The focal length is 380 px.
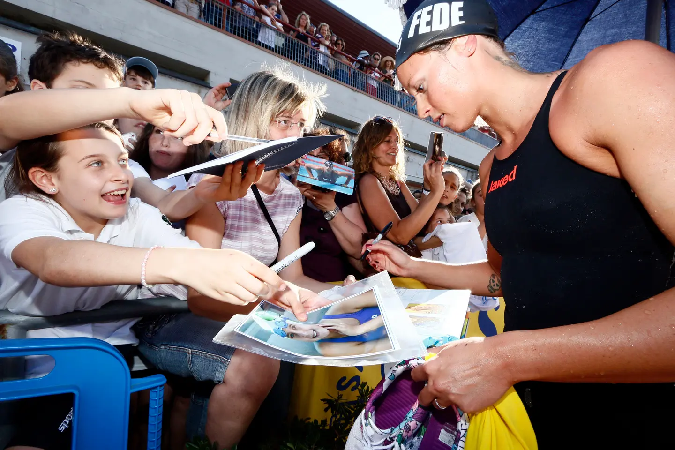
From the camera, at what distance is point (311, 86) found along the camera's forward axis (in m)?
2.76

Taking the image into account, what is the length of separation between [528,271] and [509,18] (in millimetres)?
2135

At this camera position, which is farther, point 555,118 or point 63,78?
point 63,78

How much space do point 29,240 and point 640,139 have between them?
1.67m

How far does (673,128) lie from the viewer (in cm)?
77

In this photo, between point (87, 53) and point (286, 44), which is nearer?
point (87, 53)

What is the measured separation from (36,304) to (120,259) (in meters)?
0.59

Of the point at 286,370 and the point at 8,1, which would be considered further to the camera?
the point at 8,1

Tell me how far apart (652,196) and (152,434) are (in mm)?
1440

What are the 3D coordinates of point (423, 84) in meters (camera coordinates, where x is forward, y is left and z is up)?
(1.43, -0.32, 0.53)

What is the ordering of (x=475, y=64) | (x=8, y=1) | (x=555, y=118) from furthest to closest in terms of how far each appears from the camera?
(x=8, y=1) > (x=475, y=64) > (x=555, y=118)

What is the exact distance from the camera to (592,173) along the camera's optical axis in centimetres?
95

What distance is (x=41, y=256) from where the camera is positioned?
1106 mm

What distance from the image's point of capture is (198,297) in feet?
4.80

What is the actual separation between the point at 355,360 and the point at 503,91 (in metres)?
1.00

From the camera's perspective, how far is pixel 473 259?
128 inches

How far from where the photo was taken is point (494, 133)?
5.08 feet

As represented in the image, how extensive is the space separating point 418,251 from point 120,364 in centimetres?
257

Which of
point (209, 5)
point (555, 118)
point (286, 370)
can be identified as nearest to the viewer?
point (555, 118)

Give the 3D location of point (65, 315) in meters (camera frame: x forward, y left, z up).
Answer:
(1.26, 0.91, -0.30)

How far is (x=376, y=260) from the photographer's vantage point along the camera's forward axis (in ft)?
6.71

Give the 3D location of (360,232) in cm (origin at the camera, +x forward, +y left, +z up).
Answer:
(274, -17, -5)

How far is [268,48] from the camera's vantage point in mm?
11141
